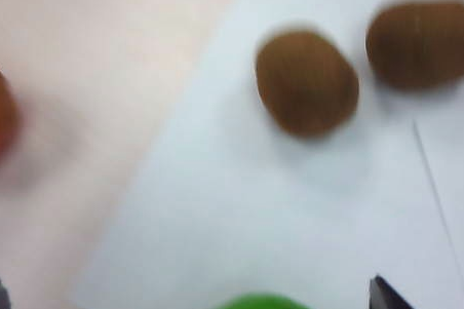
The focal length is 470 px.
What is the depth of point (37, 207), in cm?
29.0
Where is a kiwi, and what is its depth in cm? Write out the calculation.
Pixel: (308, 84)
Endpoints: (275, 36), (334, 126)
Span in the image = √((334 - 275)² + (126 - 36)²) = 108 px
Actual span ≈ 6.4 cm
Depth = focal length × actual span / span in the image = 470 × 6.4 / 108 = 27.9 cm
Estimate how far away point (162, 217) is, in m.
0.277
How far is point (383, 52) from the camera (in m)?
0.284
